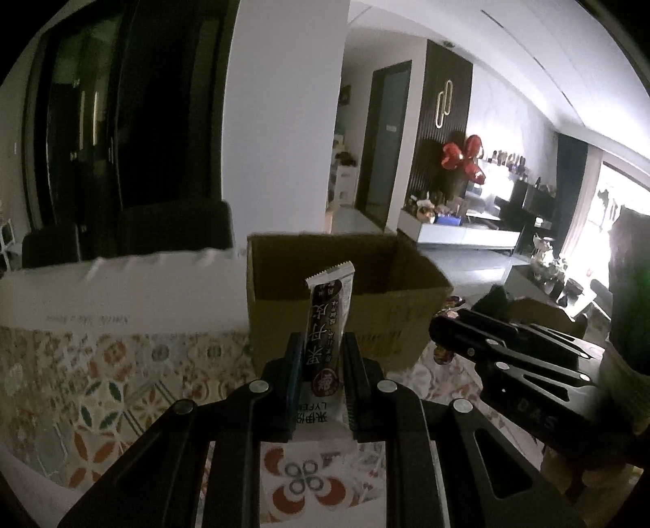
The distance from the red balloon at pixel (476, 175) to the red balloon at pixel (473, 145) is 42.6cm.
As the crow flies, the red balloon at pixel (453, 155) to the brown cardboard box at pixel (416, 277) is 244.1cm.
